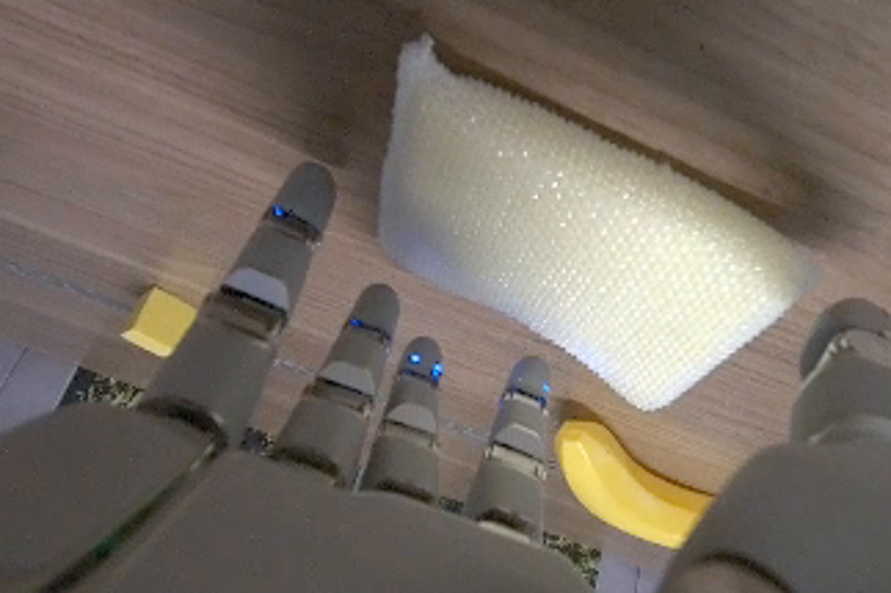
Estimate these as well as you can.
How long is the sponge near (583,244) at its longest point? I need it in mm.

It measures roughly 103 mm.

